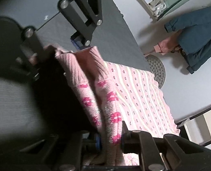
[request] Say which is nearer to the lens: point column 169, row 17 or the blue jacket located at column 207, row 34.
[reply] The blue jacket located at column 207, row 34 sits closer.
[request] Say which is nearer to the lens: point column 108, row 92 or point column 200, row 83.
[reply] Point column 108, row 92 sits closer.
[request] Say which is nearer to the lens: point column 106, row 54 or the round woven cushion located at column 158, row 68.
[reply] Point column 106, row 54 sits closer.
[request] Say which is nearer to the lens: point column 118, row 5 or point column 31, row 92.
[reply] Point column 31, row 92 sits closer.
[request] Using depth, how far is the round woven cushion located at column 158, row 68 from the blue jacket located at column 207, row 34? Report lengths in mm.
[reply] Around 715 mm.
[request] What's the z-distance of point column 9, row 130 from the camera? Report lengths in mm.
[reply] Maybe 131 mm.
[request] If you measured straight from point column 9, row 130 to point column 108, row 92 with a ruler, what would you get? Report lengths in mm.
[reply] 114 mm
